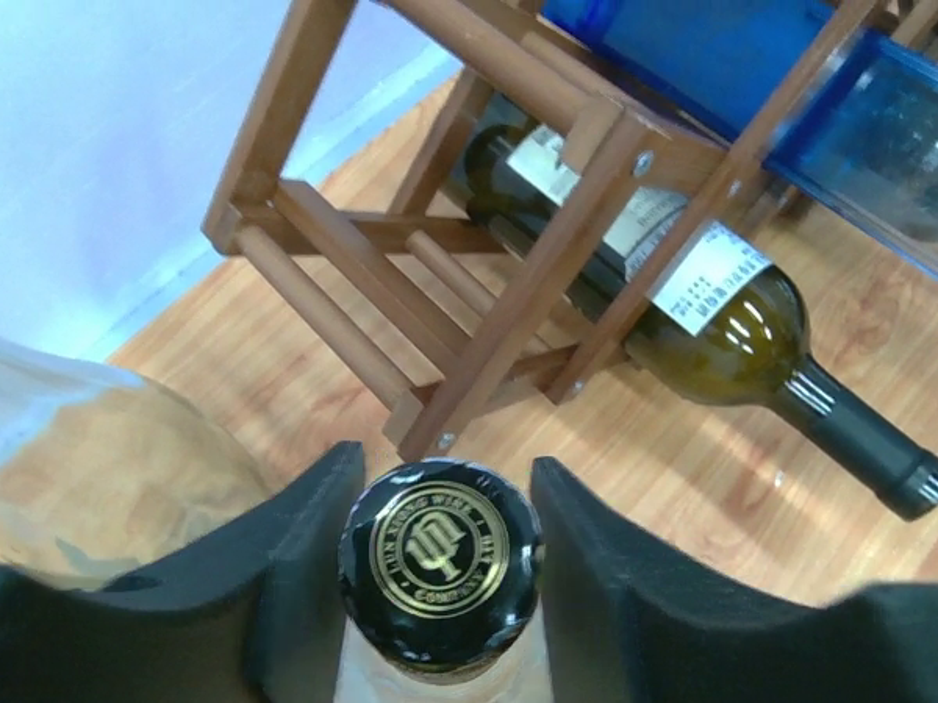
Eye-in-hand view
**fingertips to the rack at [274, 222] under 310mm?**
yes

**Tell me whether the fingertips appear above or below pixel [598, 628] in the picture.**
The fingertips appear above pixel [598, 628] in the picture.

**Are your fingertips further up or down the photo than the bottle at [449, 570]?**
The fingertips are further up in the photo.

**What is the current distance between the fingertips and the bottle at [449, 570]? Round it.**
Measured from the fingertips, the bottle at [449, 570] is 0.05m away.

